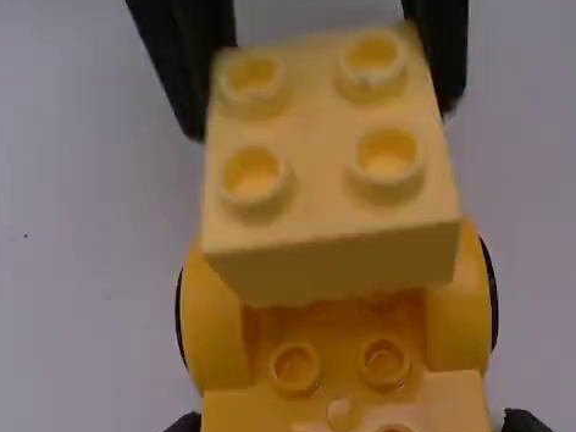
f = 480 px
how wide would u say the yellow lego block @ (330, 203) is Looks like 1.3 inches.
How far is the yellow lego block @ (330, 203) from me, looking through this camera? 2.3 inches from the camera.
